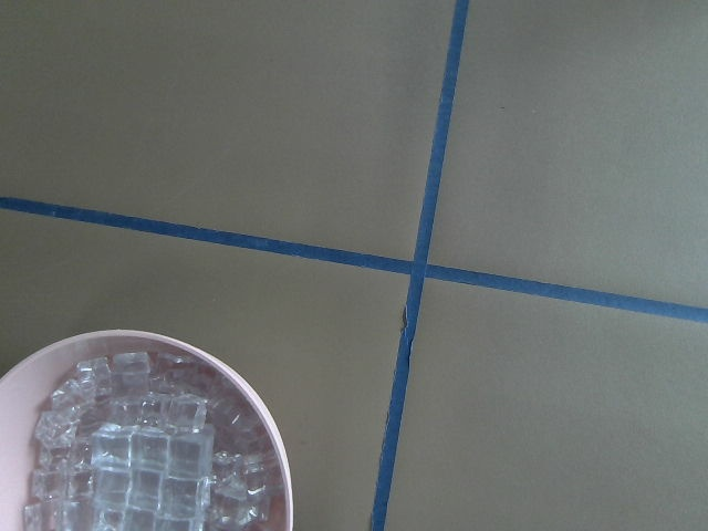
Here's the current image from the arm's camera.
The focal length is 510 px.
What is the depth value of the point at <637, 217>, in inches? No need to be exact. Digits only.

15

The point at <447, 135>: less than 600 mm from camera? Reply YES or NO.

YES.

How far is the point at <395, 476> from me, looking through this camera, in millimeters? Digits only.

373

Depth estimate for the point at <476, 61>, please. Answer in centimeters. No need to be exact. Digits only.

40

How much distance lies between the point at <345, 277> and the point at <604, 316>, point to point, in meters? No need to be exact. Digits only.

0.19

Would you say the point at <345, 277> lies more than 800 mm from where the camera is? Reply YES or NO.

NO.

